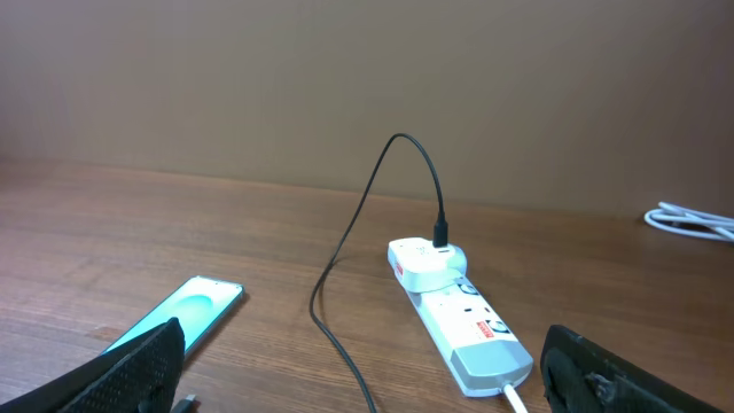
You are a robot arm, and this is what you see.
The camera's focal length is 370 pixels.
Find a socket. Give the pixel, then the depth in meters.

column 466, row 310, 0.343 metres

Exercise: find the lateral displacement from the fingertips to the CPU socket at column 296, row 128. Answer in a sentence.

I can't spot any CPU socket.

